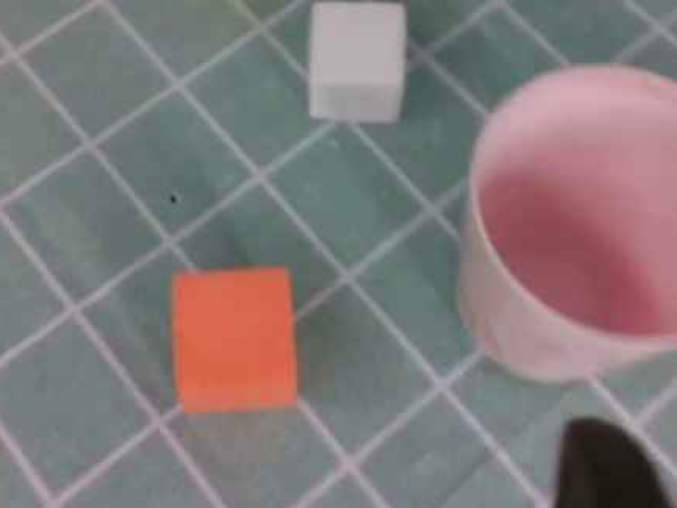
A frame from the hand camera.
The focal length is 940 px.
<question>Measure the straight-line distance from the point at x=588, y=341 to the point at x=138, y=443.
A. 27.5 cm
B. 14.7 cm
C. 7.8 cm</question>
<answer>B</answer>
<question>Range to the point at x=164, y=438?
A. 52.3 cm
B. 30.6 cm
C. 17.9 cm</question>
<answer>B</answer>
<question>the depth at the point at x=588, y=341?
A. 36.6 cm
B. 16.3 cm
C. 10.9 cm
D. 24.4 cm</question>
<answer>D</answer>
<question>Camera-to-point at x=274, y=272 range?
A. 59.3 cm
B. 29.0 cm</question>
<answer>B</answer>
